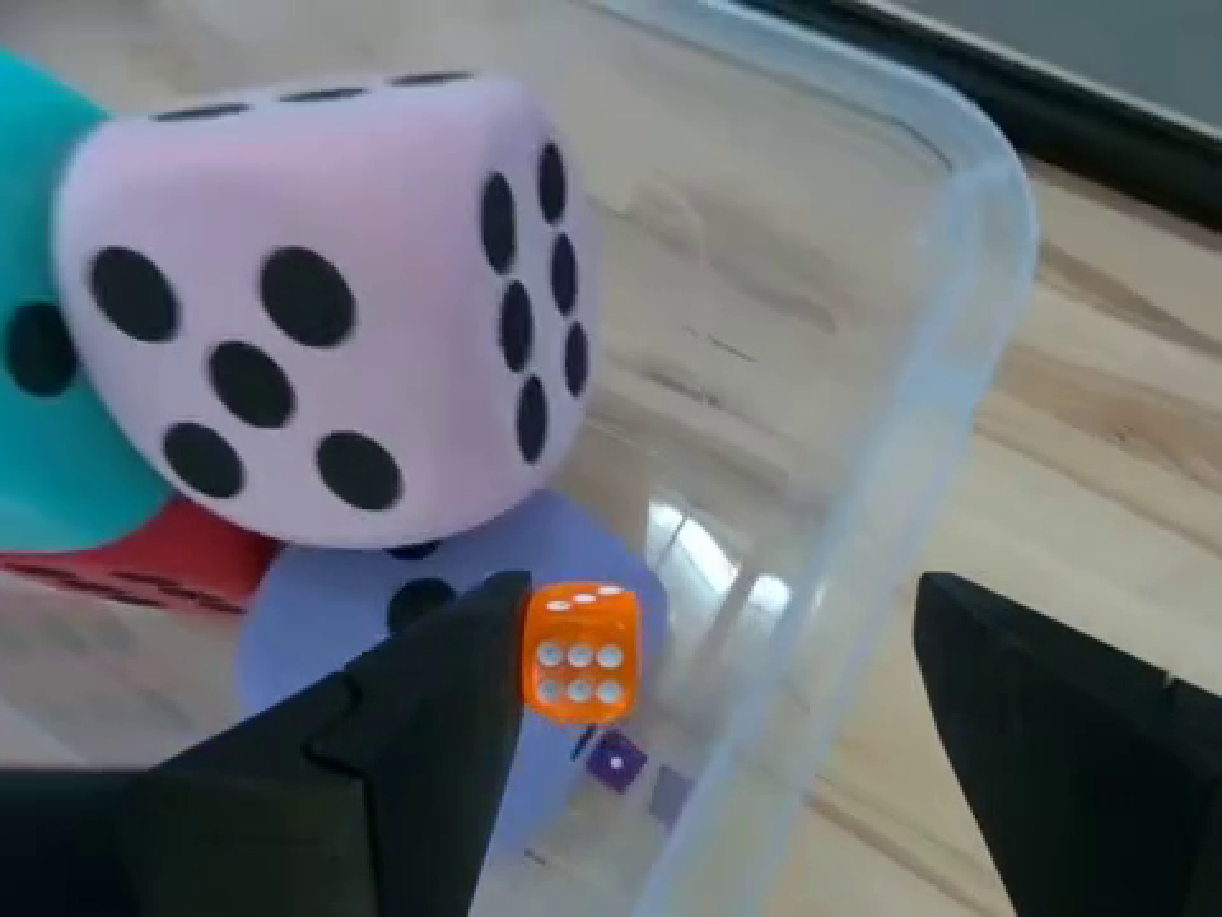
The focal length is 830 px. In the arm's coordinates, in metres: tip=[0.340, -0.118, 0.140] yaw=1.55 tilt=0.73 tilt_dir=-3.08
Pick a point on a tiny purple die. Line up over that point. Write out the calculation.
Tiny purple die: at (614, 760)
Spot straight below the gripper: (721, 704)
Error right in the picture ≈ -0.033 m
Error up in the picture ≈ -0.016 m
Picture right, in the arm's axes = (cos(yaw), sin(yaw)) = (cos(1.55), sin(1.55)) = (0.021, 1.000)
Picture up, in the arm's axes = (-sin(yaw), cos(yaw)) = (-1.000, 0.021)
Move = error right × picture right + error up × picture up = -0.033 × (0.021, 1.000) + (-0.016) × (-1.000, 0.021) = (0.015, -0.033) m
Goal = tip + move = (0.340, -0.118) + (0.015, -0.033) = (0.355, -0.151) m
Distance to move = √(0.015² + (-0.033)²) = 0.036 m
Lined up before the move (within 0.02 m)? 0.036 ≥ 0.02, so no
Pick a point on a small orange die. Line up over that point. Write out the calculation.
Small orange die: at (584, 648)
Spot straight below the gripper: (721, 704)
Error right in the picture ≈ -0.018 m
Error up in the picture ≈ -0.006 m (as if seen from straight overhead; perspective puts the point's pixel above the landing spot)
Picture right, in the arm's axes = (cos(yaw), sin(yaw)) = (cos(1.55), sin(1.55)) = (0.021, 1.000)
Picture up, in the arm's axes = (-sin(yaw), cos(yaw)) = (-1.000, 0.021)
Move = error right × picture right + error up × picture up = -0.018 × (0.021, 1.000) + (-0.006) × (-1.000, 0.021) = (0.006, -0.018) m
Goal = tip + move = (0.340, -0.118) + (0.006, -0.018) = (0.346, -0.136) m
Distance to move = √(0.006² + (-0.018)²) = 0.019 m
Lined up before the move (within 0.02 m)? 0.019 < 0.02, so yes
